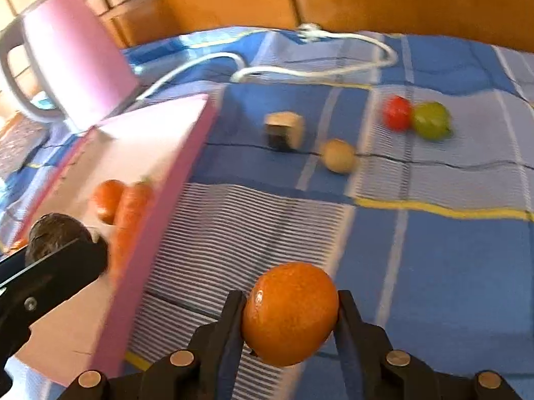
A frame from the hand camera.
- If the blue checked cloth near (531, 246) marks the destination, how far should the orange fruit near (291, 308) travel left/right, up/down and forward/back as the camera sees it?
- 6.2 inches to the right / 0.4 inches up / 2.4 inches forward.
- Based on the image, is the orange fruit near (291, 308) less than 0.5 inches across? Answer yes or no.
- No.
